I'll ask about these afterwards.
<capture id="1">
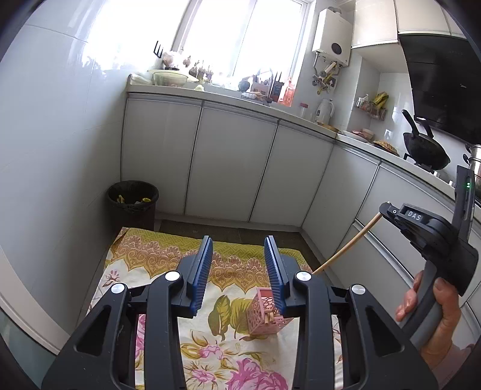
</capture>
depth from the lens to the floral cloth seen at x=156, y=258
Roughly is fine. 17 inches
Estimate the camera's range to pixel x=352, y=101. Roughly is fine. 46 inches
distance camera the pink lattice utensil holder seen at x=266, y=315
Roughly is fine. 12 inches
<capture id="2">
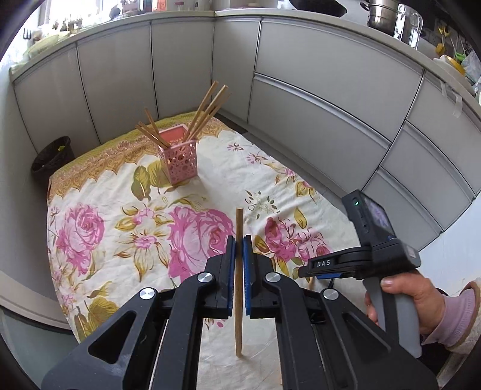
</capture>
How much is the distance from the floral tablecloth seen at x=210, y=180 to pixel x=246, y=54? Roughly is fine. 32 inches
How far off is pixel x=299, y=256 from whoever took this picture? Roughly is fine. 12 inches
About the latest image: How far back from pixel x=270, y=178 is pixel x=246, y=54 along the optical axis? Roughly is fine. 13 inches
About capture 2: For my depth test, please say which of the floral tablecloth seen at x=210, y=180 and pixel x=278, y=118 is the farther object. pixel x=278, y=118
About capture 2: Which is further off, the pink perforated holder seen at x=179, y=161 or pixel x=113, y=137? pixel x=113, y=137
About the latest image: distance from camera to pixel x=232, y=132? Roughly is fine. 22 inches
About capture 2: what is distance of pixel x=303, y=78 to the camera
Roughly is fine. 25 inches
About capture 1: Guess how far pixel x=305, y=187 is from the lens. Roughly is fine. 45 inches
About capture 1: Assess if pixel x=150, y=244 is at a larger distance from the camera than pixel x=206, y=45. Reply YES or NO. NO
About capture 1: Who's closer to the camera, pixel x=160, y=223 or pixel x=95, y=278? pixel x=95, y=278
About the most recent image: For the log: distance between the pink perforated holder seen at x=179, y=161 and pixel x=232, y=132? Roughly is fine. 10 inches
